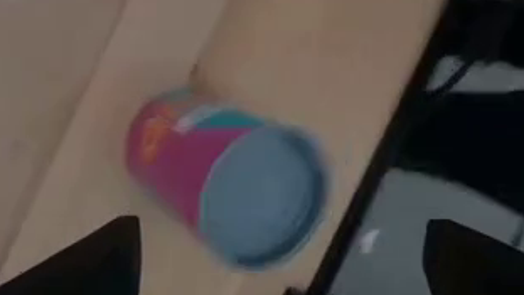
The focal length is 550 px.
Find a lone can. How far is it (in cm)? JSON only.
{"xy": [238, 181], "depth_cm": 21.6}
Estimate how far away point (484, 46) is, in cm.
35.1
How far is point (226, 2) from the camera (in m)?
0.28
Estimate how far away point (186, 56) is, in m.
0.28
